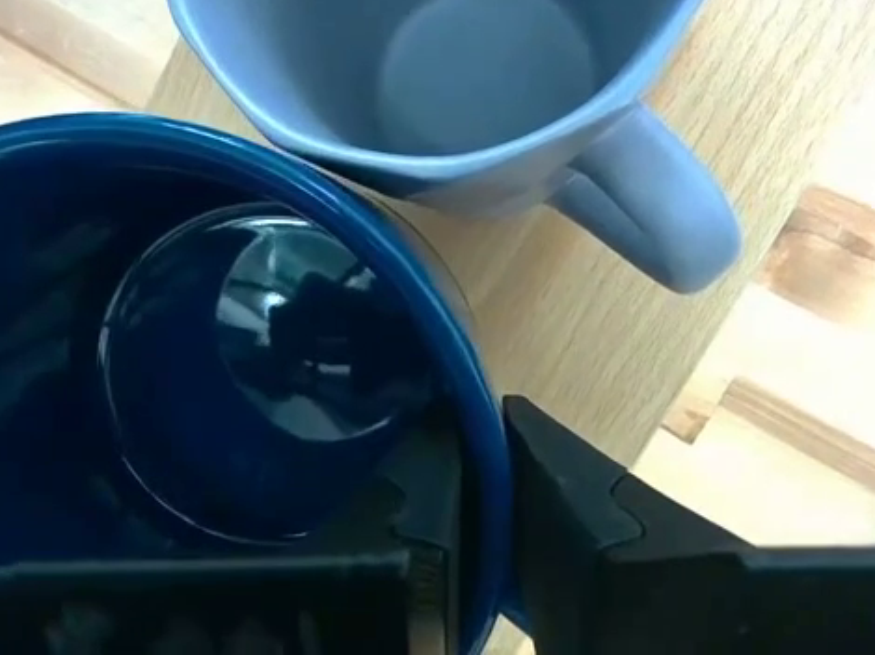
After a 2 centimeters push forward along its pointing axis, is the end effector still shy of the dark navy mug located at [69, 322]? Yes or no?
yes

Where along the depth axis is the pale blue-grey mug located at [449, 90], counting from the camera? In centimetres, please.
Relative to the camera, the pale blue-grey mug located at [449, 90] sits at a depth of 17.8 centimeters.

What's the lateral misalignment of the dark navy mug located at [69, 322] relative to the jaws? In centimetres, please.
I need to move sideways to line up with the dark navy mug located at [69, 322], and the move is 9.5 centimeters to the left.

